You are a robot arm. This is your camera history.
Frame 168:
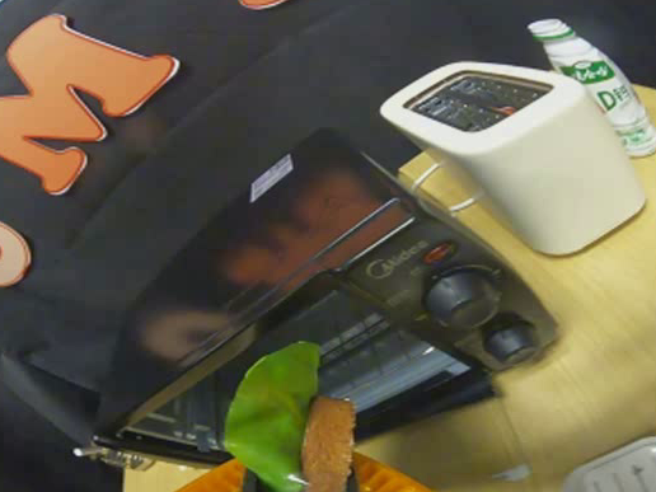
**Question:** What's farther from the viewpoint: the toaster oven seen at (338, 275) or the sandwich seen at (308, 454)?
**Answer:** The toaster oven is further.

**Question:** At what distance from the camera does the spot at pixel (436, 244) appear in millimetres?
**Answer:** The depth is 187 mm.

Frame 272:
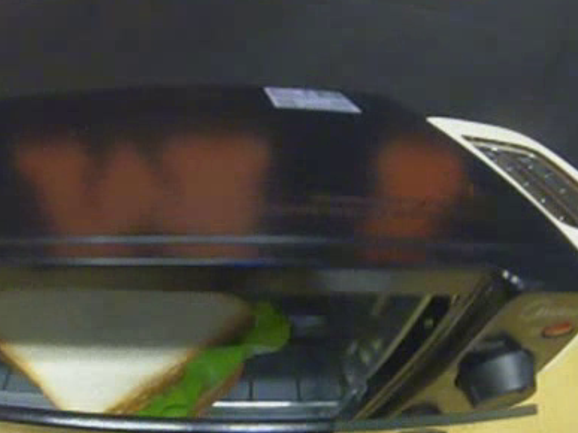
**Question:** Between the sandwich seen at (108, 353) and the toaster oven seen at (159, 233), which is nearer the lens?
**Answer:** Looks like the toaster oven.

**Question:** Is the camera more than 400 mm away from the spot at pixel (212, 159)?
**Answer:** no

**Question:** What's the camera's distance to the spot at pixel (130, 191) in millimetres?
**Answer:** Depth: 186 mm.

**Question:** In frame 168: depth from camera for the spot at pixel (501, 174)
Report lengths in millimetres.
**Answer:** The depth is 249 mm.

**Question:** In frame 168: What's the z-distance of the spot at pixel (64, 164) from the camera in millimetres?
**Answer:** It's about 643 mm away.

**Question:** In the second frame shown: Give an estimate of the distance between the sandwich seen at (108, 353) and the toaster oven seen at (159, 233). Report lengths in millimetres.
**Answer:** I'd say 107 mm.

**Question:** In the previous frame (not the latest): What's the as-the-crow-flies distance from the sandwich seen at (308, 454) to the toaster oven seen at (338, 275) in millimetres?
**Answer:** The distance is about 97 mm.

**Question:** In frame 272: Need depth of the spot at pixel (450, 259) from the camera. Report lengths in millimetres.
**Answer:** Its depth is about 172 mm.

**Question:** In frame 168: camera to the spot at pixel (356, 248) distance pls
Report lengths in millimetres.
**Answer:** Around 189 mm.

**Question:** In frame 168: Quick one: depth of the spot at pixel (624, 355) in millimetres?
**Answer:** I'd estimate 217 mm.

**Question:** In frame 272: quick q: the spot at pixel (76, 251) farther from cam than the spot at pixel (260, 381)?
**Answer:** no

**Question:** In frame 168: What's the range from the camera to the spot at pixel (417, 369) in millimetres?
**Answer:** It's about 307 mm away.

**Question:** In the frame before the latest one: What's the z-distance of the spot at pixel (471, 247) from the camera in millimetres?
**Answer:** Around 192 mm.

